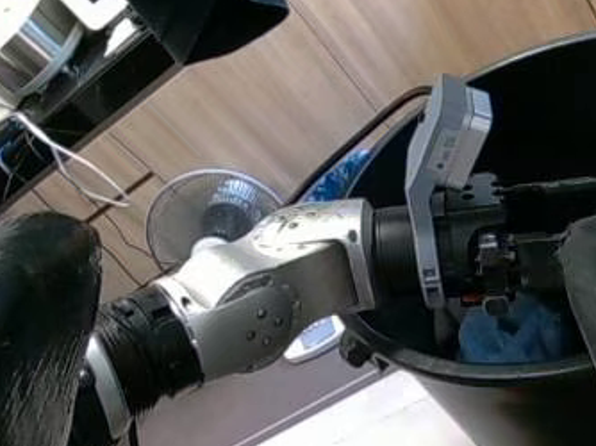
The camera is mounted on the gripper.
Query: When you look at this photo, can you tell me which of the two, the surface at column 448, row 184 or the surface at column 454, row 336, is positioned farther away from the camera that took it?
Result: the surface at column 454, row 336
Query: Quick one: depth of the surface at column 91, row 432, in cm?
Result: approximately 30.4 cm
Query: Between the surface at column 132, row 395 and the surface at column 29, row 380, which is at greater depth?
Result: the surface at column 132, row 395
